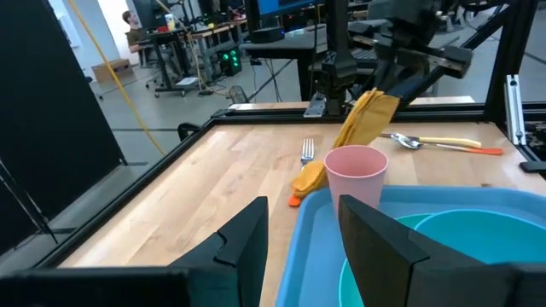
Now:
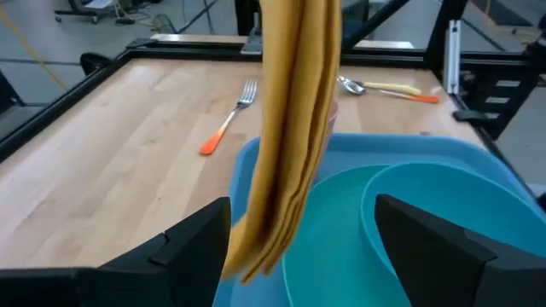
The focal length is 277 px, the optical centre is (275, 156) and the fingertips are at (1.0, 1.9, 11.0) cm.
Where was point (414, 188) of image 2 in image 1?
[464, 234]
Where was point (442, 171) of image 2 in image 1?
[492, 219]
